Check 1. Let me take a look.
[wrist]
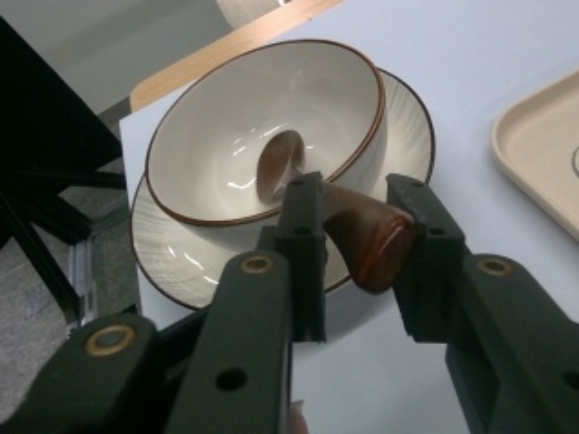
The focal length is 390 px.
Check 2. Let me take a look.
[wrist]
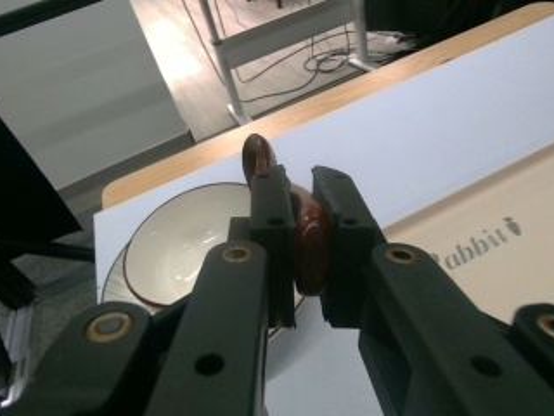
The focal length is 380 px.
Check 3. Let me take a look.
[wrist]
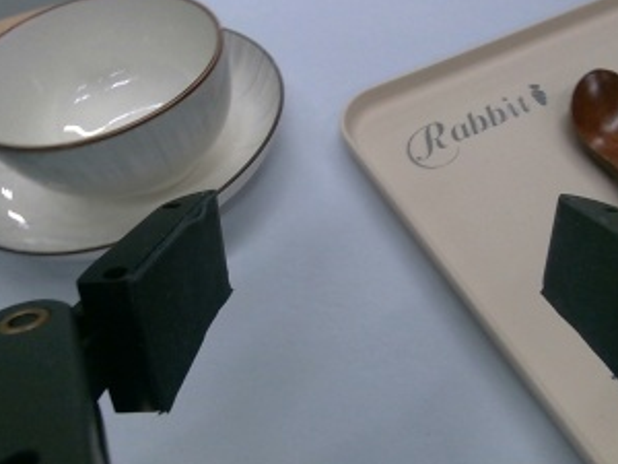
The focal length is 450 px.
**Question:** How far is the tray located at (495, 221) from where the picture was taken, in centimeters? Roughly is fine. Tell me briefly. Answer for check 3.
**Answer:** 21 cm, roughly.

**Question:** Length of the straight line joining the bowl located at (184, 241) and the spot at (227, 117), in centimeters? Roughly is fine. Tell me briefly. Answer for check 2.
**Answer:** My estimate is 186 cm.

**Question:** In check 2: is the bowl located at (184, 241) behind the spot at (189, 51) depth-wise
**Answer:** No

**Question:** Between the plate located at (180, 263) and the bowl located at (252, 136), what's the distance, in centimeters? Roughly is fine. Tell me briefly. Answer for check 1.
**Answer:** Close to 8 cm.

